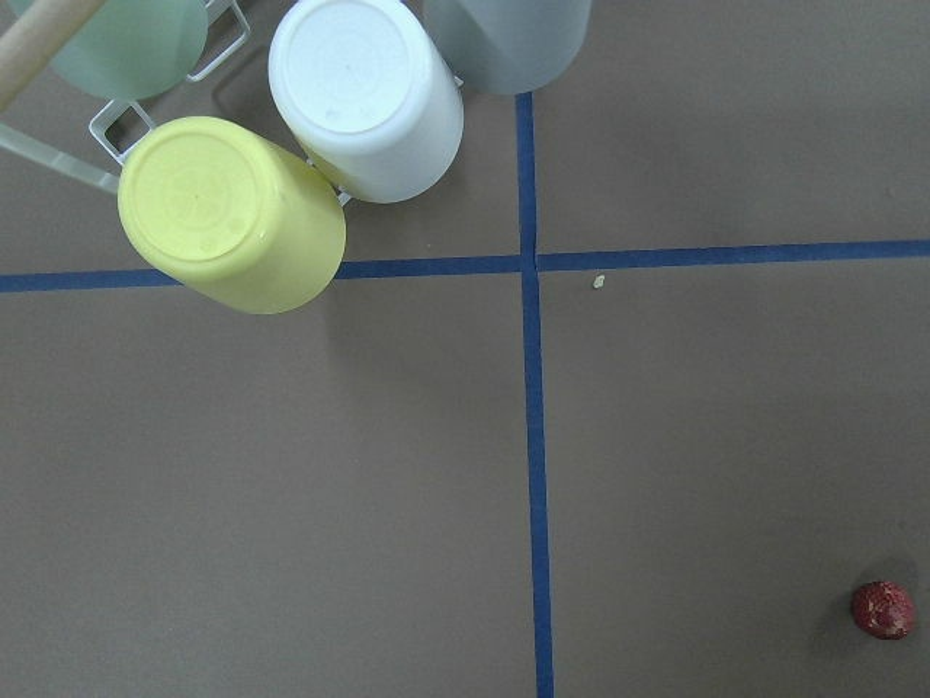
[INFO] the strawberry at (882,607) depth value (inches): 14.2
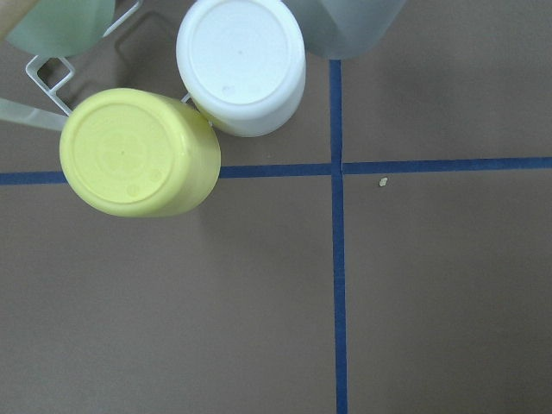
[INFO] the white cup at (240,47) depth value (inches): 7.0
